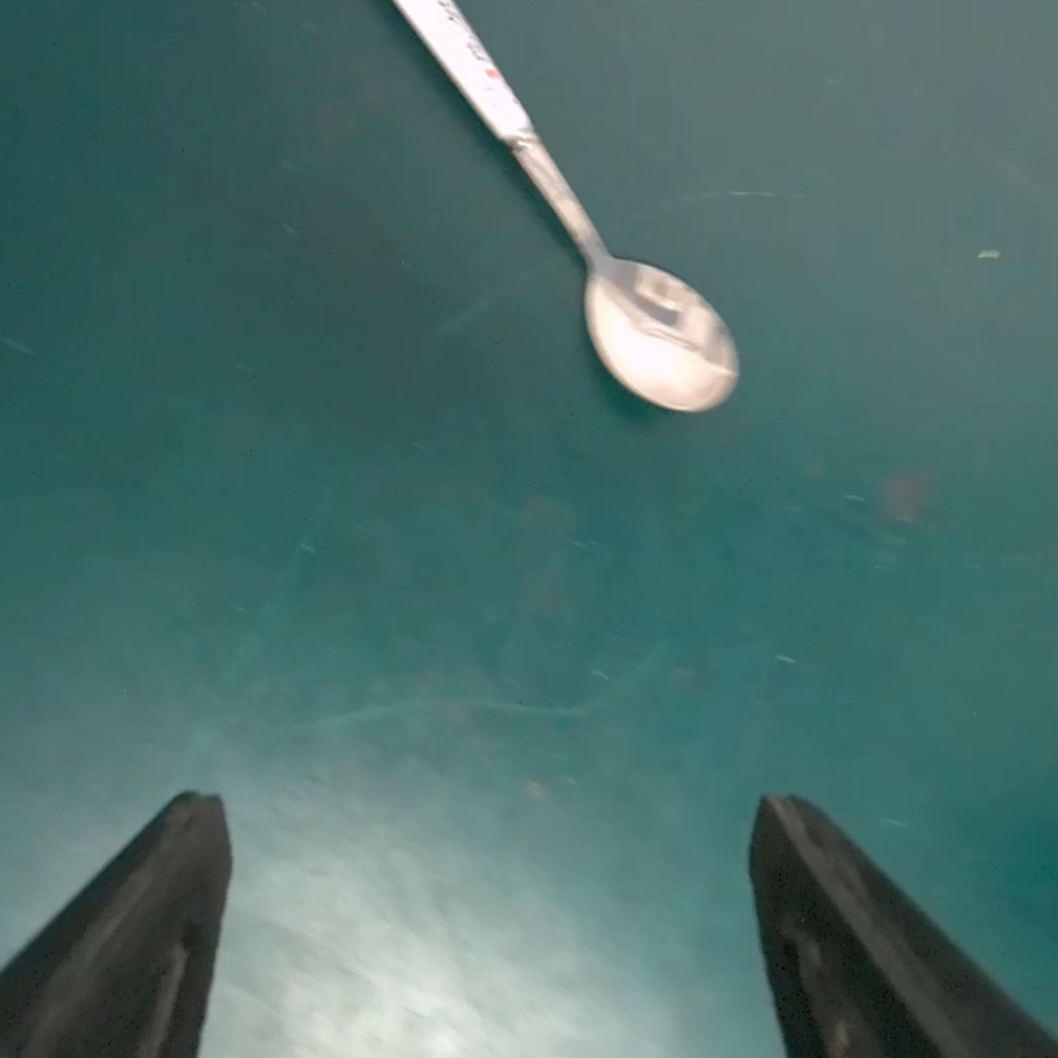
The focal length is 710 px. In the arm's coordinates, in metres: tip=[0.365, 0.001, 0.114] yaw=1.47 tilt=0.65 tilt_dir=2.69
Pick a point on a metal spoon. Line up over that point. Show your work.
Metal spoon: at (660, 335)
Going straight down, the gripper lands at: (399, 690)
Offset right in the picture ≈ 0.074 m
Offset up in the picture ≈ 0.094 m
Picture right, in the arm's axes = (cos(yaw), sin(yaw)) = (cos(1.47), sin(1.47)) = (0.101, 0.995)
Picture up, in the arm's axes = (-sin(yaw), cos(yaw)) = (-0.995, 0.101)
Move = offset right × picture right + offset up × picture up = 0.074 × (0.101, 0.995) + 0.094 × (-0.995, 0.101) = (-0.086, 0.083) m
Goal = tip + move = (0.365, 0.001) + (-0.086, 0.083) = (0.279, 0.084) m
Distance to move = √((-0.086)² + 0.083²) = 0.120 m
Lined up before moving (within 0.02 m)? 0.120 ≥ 0.02, so no
